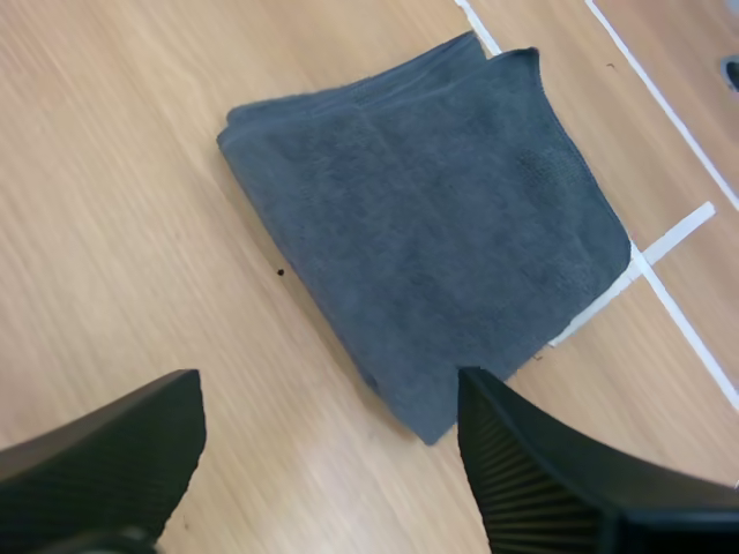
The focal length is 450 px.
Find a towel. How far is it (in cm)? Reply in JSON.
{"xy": [424, 191], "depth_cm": 23.3}
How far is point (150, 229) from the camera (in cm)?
19.4
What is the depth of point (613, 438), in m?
0.256
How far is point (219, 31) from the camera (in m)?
0.244
